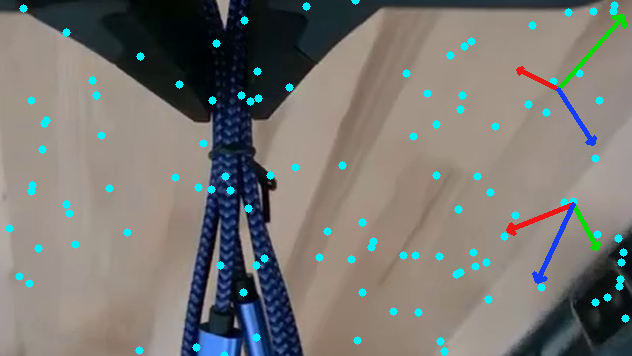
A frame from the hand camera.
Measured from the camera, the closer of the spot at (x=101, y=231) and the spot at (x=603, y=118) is the spot at (x=603, y=118).
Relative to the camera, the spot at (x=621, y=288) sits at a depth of 27.2 cm.
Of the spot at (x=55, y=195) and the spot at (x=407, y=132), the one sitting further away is the spot at (x=55, y=195).
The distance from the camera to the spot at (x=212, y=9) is 9.4 cm.
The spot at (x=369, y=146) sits 27.8 cm from the camera.
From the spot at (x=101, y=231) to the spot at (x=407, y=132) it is 25.1 cm.
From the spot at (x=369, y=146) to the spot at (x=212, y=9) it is 19.3 cm.
